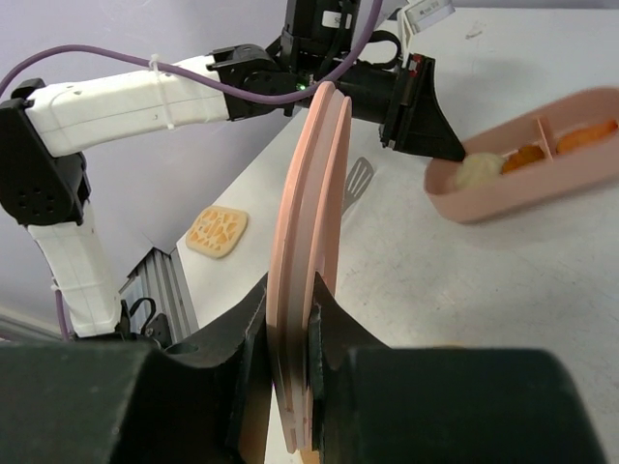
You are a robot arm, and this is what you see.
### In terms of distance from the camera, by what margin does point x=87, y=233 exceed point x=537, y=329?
Approx. 122 mm.

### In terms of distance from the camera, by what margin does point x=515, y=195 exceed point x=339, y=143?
Approx. 256 mm.

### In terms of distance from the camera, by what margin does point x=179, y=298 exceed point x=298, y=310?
Approx. 646 mm.

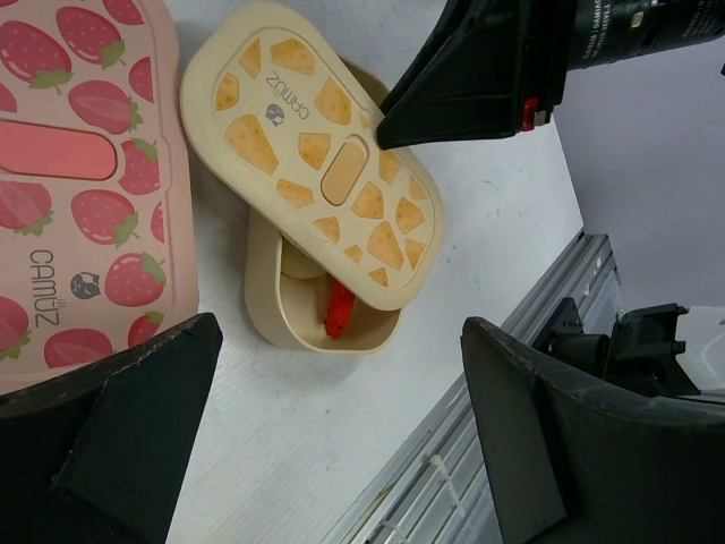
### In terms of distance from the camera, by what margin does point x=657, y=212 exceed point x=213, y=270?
Approx. 390 mm.

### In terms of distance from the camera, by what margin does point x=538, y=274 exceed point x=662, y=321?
Approx. 109 mm.

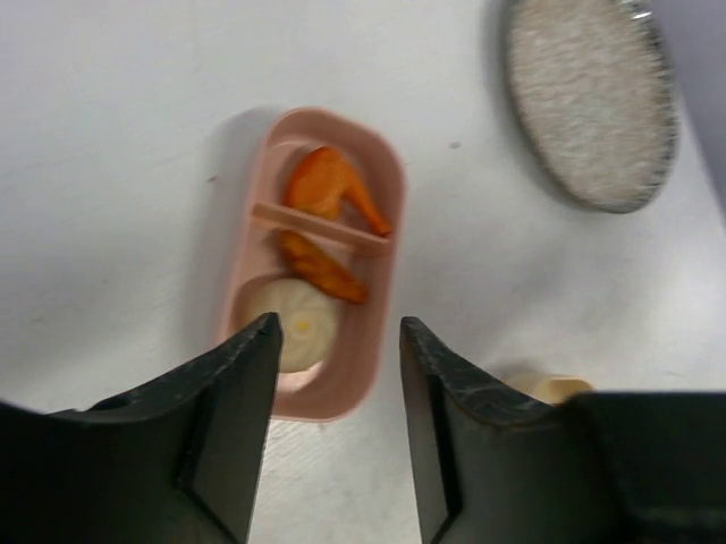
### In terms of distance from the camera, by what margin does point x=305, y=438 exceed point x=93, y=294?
Approx. 52 mm.

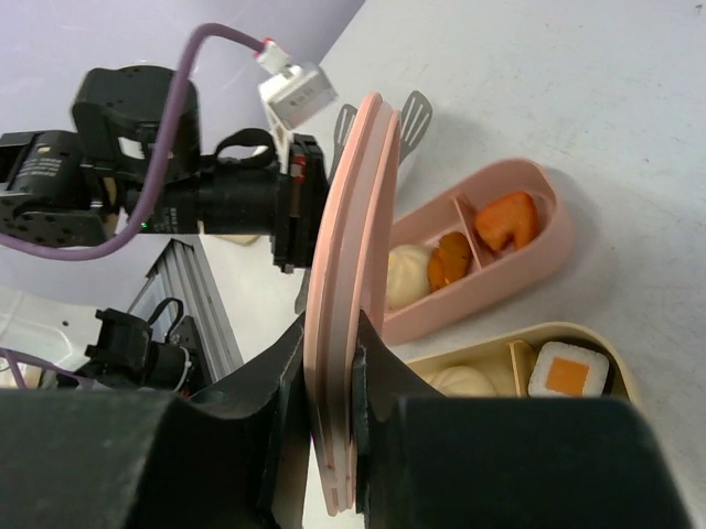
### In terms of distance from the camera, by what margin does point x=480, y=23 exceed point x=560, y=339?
Approx. 209 mm.

